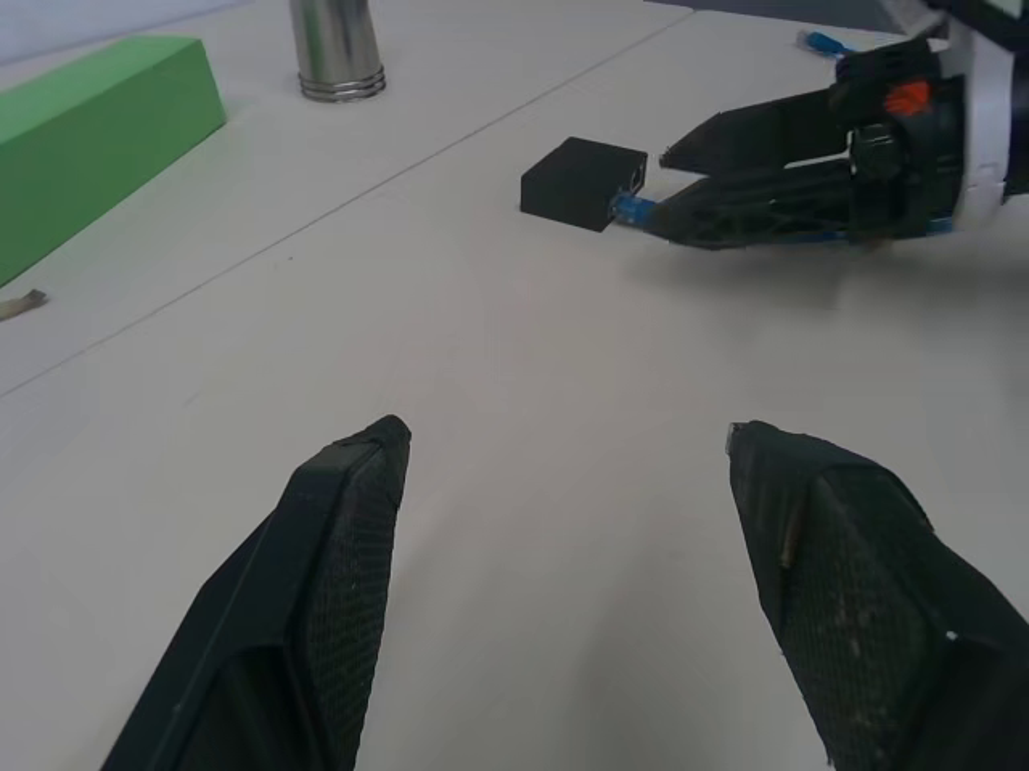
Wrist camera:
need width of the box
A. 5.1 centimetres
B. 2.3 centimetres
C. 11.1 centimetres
A. 5.1 centimetres
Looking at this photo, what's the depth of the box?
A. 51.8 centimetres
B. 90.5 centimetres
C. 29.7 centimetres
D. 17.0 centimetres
C. 29.7 centimetres
